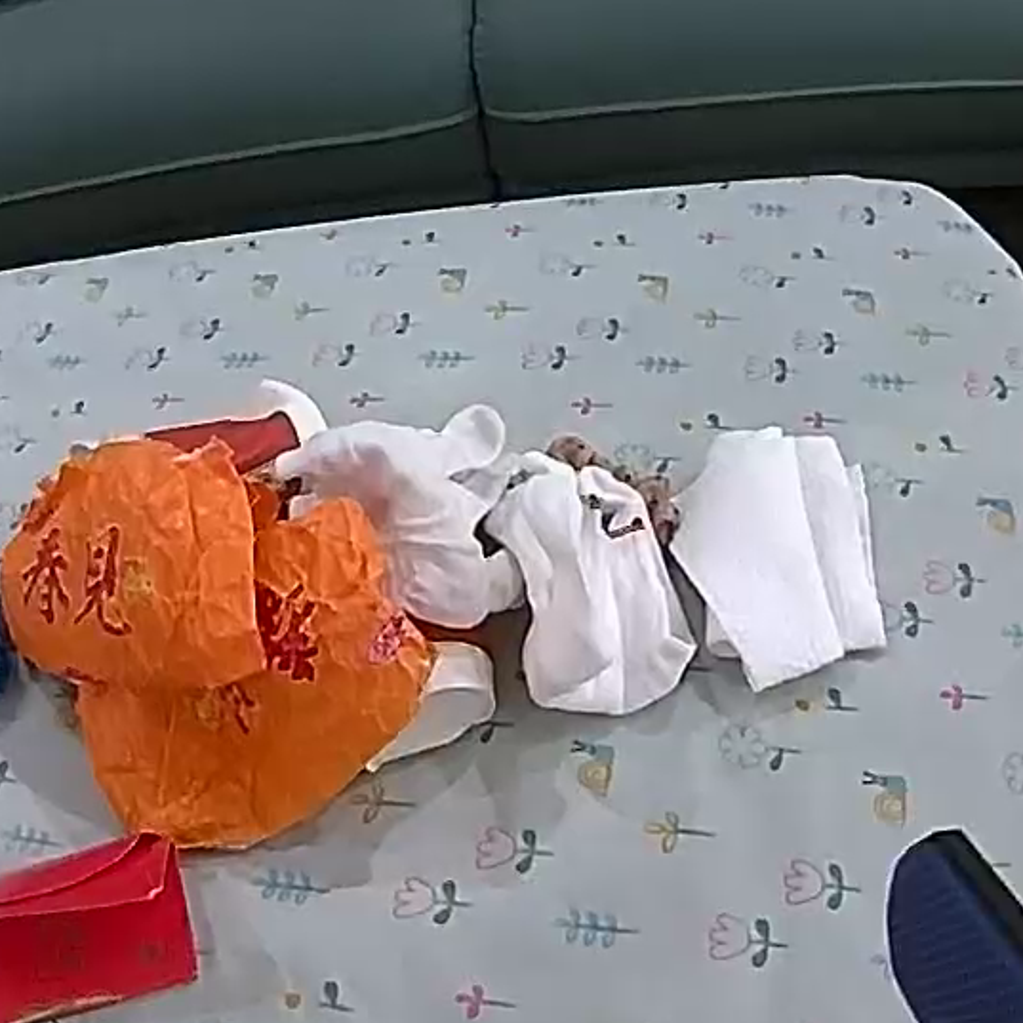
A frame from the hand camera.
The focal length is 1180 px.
how far the red envelope at (75, 932) from the orange plastic bag at (128, 562)
A rough figure will do. Spell it out.
Five inches
